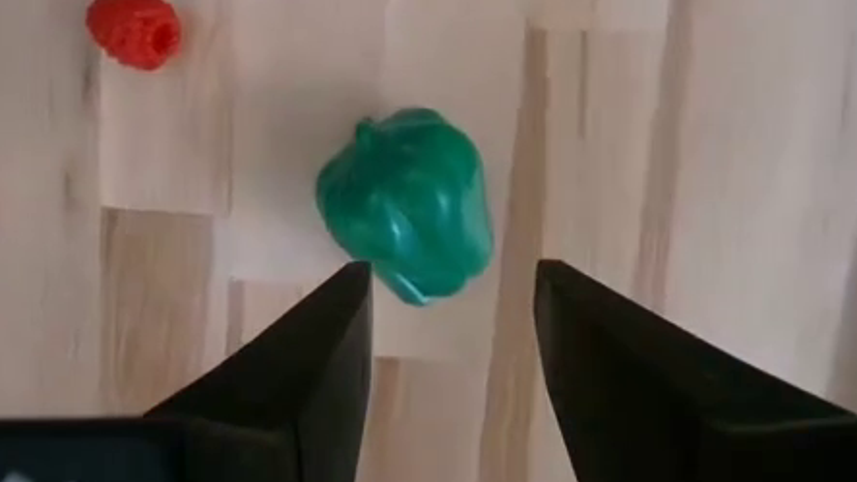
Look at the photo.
quick one: does the green toy pepper move right or left to get to the raspberry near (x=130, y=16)? Answer: Left.
Which vertical direction in the image should the gripper move in to avoid contact with the raspberry? Answer: Down.
For moving the raspberry to the green toy pepper, state the direction in the image: up or down. Answer: Down.
